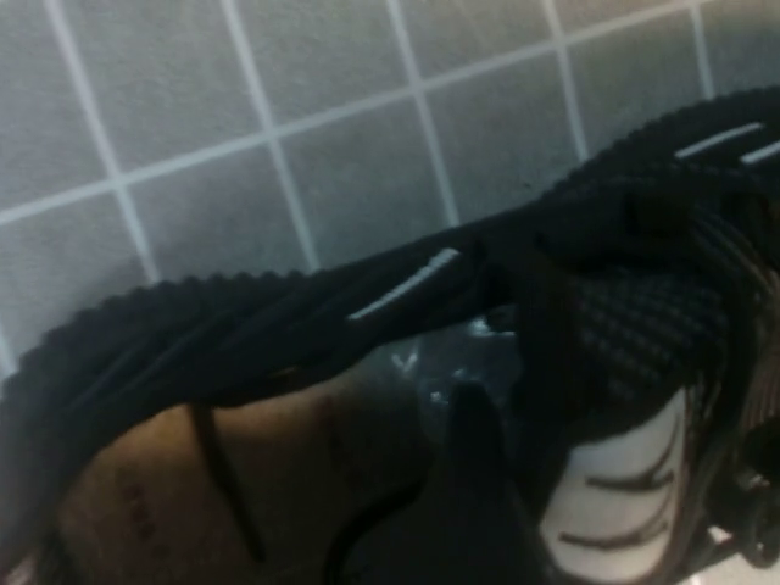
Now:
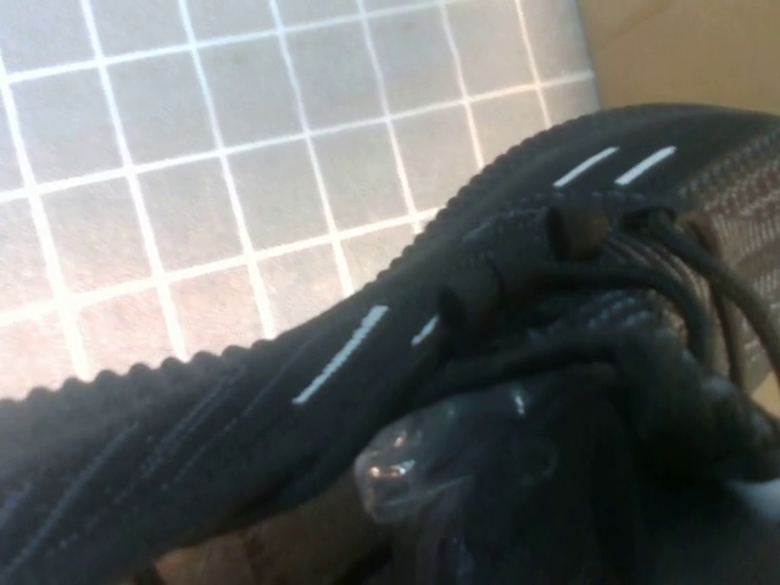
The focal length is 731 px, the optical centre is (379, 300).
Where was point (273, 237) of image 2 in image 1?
[307, 92]
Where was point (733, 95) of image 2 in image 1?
out of view
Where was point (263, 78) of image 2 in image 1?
out of view
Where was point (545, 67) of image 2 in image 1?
out of view
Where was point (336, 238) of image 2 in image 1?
[420, 89]
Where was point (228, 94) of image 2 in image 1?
out of view
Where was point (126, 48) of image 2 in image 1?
out of view
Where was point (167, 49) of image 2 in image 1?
out of view
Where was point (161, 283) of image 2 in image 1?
[116, 188]
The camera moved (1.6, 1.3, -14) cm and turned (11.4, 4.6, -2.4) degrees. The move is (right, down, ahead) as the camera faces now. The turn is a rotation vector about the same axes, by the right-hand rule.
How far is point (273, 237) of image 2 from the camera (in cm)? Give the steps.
Match in image 1: (307, 92)
Lens distortion: small
Without the rotation = (307, 92) rotated by (-11.4, -4.6, 2.4) degrees = (256, 237)
Parallax in x = 256 - 273 = -17 px
Pixels from centre = 256 - 379 = -123 px
Depth = (focal length * move right - pixels from centre * move ahead) / parallax = (731 * 1.6 - (-123) * (-14)) / (-17) = (1169.6 - 1722) / (-17) = -552.4 / (-17) = 32.5 cm
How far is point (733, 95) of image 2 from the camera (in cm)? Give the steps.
Match in image 1: out of view, so can't triangulate
Depth by eye: about 27.7 cm
